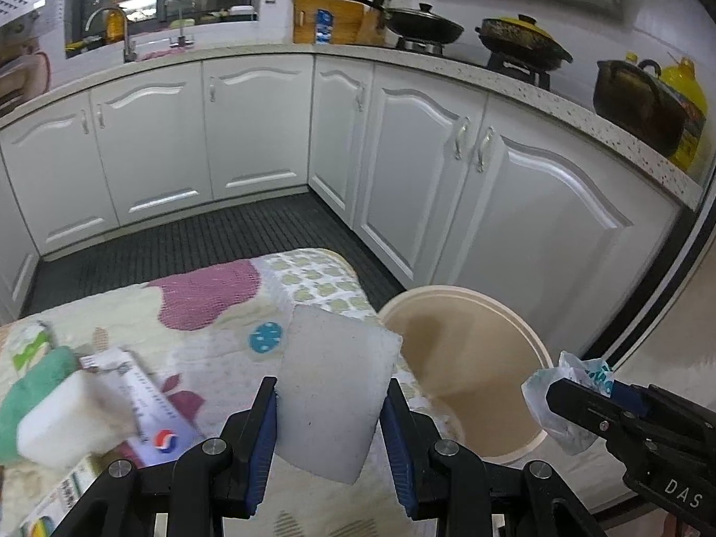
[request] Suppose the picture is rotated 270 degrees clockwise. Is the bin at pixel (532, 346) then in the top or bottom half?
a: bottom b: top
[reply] b
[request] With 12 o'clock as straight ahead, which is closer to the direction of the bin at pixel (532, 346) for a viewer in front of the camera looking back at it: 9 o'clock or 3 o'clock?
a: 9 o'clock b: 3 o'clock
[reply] a
